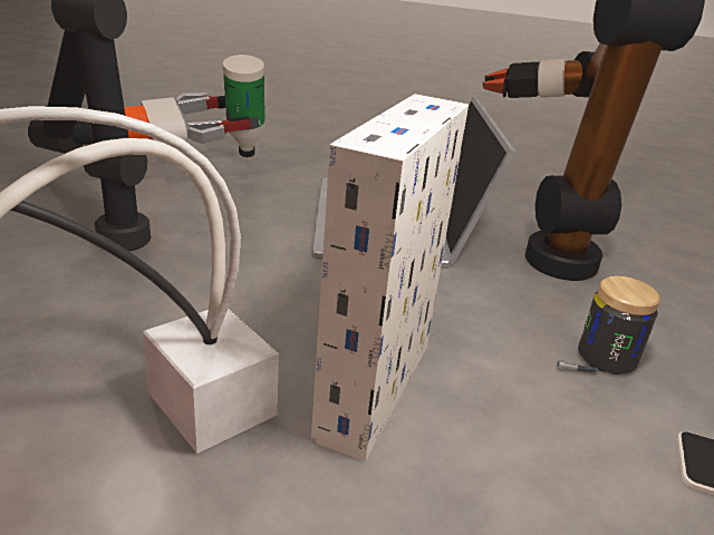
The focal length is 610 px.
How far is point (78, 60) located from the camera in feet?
2.600

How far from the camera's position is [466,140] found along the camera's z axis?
40.34 inches

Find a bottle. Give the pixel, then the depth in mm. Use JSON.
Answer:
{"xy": [244, 98], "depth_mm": 1063}

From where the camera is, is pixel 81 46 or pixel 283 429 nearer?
pixel 283 429

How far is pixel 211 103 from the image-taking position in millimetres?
1121

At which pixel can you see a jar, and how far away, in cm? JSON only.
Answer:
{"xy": [618, 324], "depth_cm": 67.4}

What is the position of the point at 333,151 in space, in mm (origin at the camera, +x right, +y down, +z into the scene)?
(-17, -84, 441)

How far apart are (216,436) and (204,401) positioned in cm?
4.8

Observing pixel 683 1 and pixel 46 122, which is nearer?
pixel 683 1

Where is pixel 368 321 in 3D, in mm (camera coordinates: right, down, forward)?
(10, 44, 493)

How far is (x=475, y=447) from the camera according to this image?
58.9cm

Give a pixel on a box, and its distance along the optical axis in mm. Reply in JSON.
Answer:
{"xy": [382, 264], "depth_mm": 465}

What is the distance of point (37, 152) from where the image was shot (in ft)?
3.862

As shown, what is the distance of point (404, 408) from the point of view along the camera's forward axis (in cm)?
63.1

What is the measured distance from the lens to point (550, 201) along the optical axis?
0.889m

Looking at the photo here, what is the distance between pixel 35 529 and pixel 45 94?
4.315ft

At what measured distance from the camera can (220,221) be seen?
56.3 cm

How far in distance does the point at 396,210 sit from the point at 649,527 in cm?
36.1

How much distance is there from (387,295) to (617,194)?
0.543 meters

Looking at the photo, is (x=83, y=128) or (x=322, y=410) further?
(x=83, y=128)
